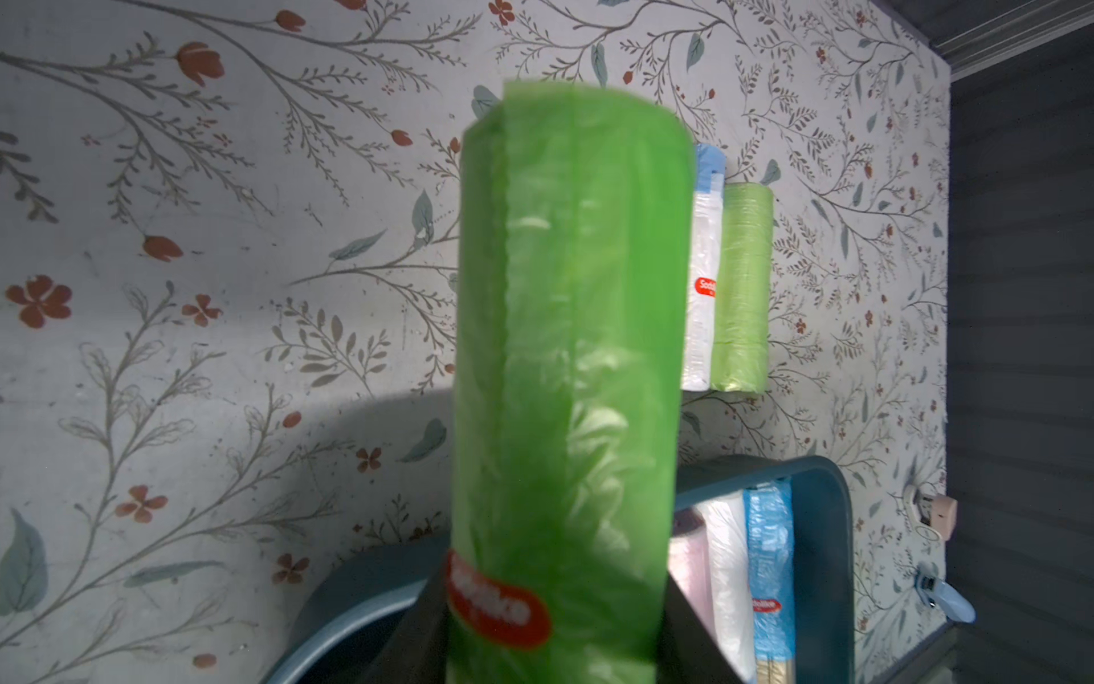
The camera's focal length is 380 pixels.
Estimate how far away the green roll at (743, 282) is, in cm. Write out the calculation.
Real size ≈ 12.8 cm
Opposite edges: (738, 391), (749, 183)
Apparent size = √((749 - 738)² + (391 - 183)²) = 208 px
Depth = focal length · real size / apparent size = 380 · 12.8 / 208 = 23.4 cm
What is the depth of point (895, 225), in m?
0.44
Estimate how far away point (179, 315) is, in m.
0.16
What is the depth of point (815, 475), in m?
0.26
